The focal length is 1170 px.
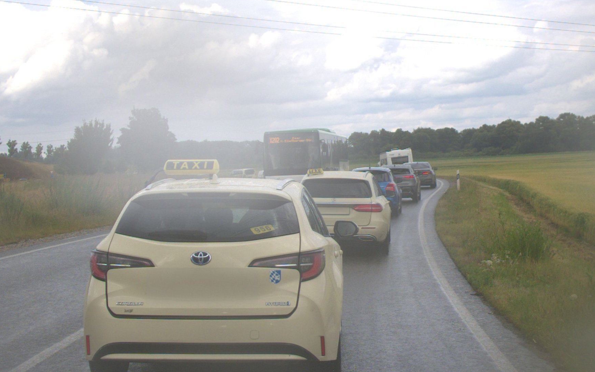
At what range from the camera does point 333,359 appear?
7.29 metres

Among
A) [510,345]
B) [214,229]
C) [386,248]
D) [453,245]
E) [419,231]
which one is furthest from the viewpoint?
[419,231]

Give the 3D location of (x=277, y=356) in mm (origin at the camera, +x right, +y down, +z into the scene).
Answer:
(-123, 1035, 7151)

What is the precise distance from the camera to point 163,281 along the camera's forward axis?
719 centimetres

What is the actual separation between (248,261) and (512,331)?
15.4 feet

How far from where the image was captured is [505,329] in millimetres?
11129

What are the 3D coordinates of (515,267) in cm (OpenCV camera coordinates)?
(303, 113, 1627)

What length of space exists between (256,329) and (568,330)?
3.87m

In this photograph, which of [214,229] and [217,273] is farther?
[214,229]

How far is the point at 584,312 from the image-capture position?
9725 millimetres

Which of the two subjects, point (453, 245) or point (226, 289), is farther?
point (453, 245)

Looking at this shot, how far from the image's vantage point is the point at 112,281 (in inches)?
285

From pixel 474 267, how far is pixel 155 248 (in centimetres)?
1064

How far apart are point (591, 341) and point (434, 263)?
9313 mm

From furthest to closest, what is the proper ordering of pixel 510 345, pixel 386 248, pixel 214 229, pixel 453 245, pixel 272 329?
pixel 453 245
pixel 386 248
pixel 510 345
pixel 214 229
pixel 272 329

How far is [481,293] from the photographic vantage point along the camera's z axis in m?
14.2

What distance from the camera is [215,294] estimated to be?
724cm

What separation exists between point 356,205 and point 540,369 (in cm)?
1070

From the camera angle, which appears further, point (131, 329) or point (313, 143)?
point (313, 143)

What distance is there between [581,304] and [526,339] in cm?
124

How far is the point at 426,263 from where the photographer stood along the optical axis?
61.1 feet

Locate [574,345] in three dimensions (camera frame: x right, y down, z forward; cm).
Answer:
(222, 127, 938)

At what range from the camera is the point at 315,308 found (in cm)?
719
